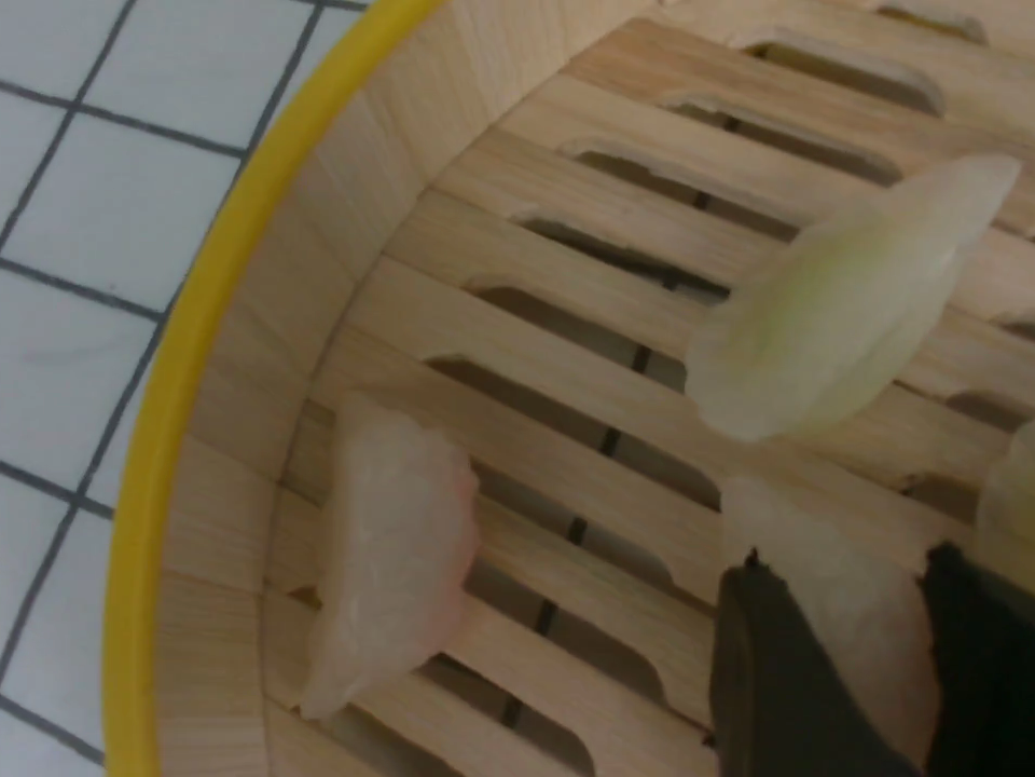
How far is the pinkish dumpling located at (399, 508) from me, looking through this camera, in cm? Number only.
13.9

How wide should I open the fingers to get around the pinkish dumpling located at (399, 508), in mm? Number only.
21

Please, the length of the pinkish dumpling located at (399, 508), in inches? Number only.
1.5

